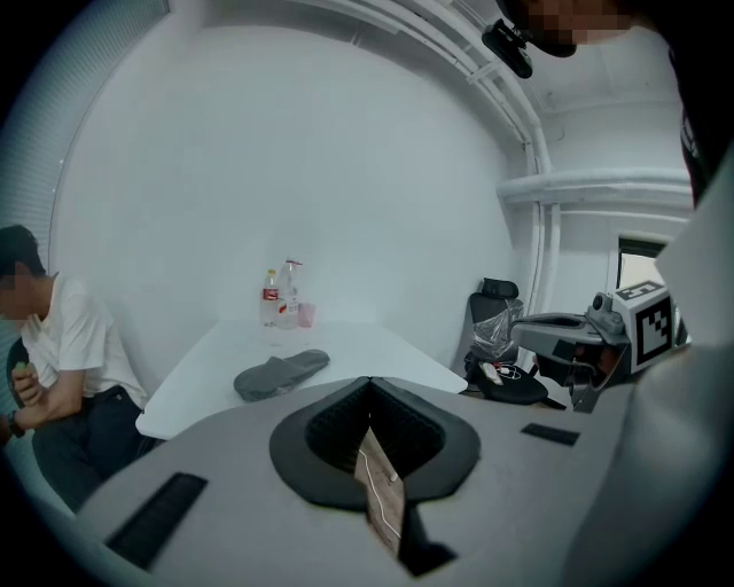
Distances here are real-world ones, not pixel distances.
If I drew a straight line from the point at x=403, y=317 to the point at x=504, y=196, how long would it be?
1715 millimeters
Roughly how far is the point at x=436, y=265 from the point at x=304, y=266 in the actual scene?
841 millimeters
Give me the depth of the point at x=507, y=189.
1311 millimeters
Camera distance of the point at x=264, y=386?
305 millimeters
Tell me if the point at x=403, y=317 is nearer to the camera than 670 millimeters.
nope
